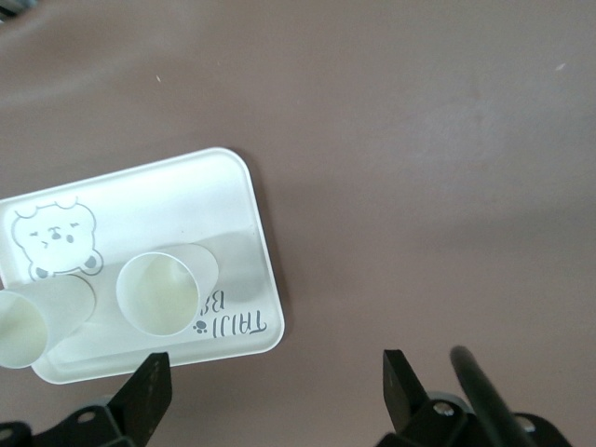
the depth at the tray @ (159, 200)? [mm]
About 382 mm.
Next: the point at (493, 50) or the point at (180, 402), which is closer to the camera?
The point at (493, 50).
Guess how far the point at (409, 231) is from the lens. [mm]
About 363 mm.
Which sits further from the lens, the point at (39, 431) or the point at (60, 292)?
The point at (39, 431).
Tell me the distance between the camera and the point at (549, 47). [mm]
About 326 mm.
